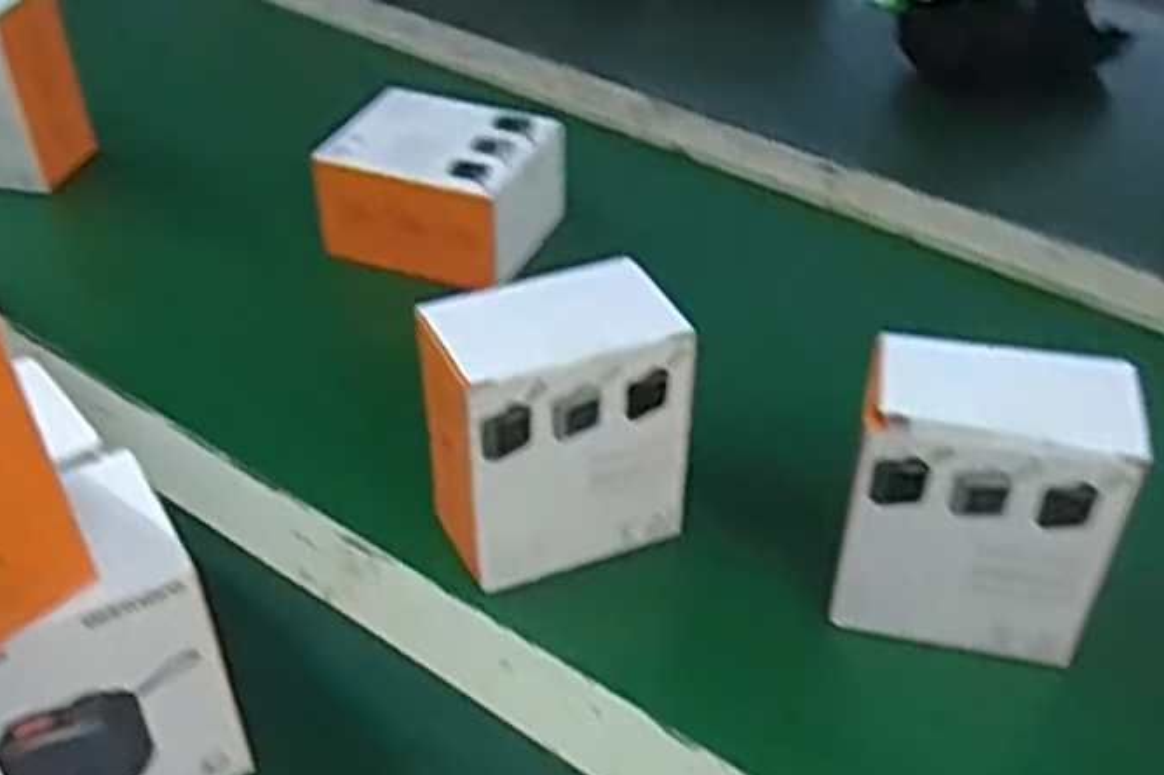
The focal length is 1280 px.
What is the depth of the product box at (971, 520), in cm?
51.9
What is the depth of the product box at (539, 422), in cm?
55.1
